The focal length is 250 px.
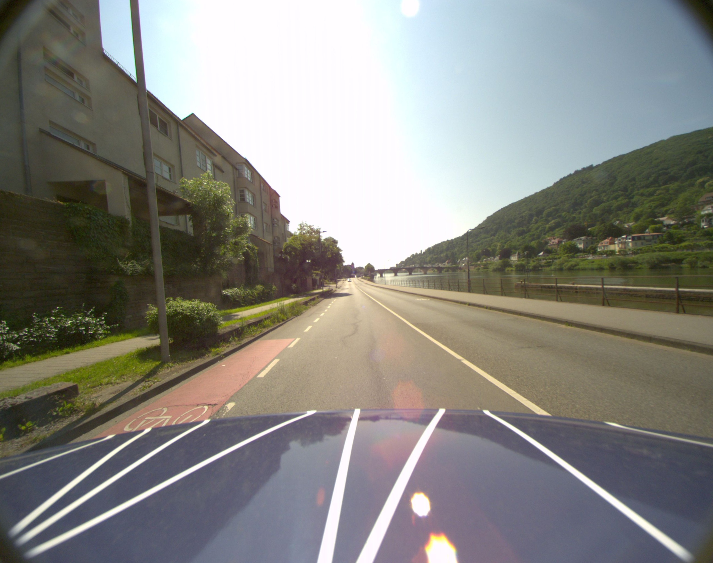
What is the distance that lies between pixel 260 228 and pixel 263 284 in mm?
11380

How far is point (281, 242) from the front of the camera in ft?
123

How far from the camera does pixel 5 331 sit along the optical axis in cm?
529

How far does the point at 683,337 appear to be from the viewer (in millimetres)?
5602

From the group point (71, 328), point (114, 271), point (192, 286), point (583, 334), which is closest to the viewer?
point (71, 328)

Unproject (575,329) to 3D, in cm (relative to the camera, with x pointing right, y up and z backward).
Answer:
(615, -128, -710)

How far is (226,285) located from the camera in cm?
1659

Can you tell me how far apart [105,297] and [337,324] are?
24.4ft

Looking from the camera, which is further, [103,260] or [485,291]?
[485,291]

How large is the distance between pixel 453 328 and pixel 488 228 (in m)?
15.7

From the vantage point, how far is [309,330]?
9.17m

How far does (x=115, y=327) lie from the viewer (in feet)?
25.7

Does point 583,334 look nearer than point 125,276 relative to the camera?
Yes

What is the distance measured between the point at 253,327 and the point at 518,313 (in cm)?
1006

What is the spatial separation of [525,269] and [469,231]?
61.0m

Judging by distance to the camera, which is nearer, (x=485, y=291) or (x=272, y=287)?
(x=485, y=291)

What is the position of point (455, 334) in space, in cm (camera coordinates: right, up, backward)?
(291, -148, -743)

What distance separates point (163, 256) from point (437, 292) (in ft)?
66.6

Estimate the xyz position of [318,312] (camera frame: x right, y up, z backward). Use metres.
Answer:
(-2.39, -1.68, -15.17)

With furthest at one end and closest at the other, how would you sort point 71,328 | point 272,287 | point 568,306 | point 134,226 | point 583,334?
point 272,287, point 568,306, point 134,226, point 583,334, point 71,328

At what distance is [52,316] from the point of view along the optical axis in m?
5.93

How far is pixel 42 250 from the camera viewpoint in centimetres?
669

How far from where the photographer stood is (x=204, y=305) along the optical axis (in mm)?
12643
